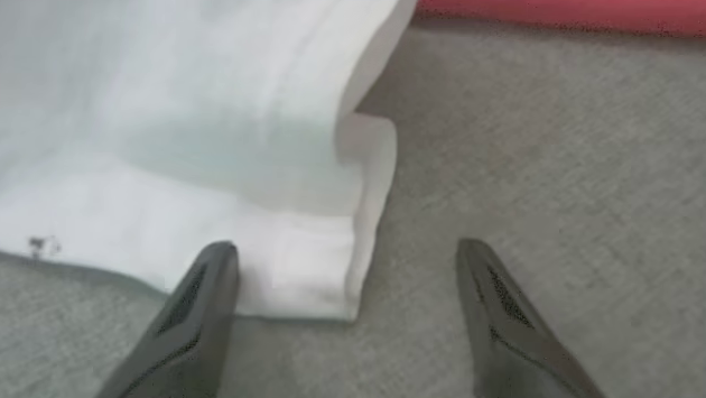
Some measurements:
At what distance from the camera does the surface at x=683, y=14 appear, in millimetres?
133 mm.
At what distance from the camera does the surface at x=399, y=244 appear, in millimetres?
104 mm.
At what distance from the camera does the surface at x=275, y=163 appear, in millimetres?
105 mm.
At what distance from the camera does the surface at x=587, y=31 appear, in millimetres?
142 mm.
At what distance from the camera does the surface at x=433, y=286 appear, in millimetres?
98 mm.
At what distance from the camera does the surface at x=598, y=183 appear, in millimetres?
112 mm.
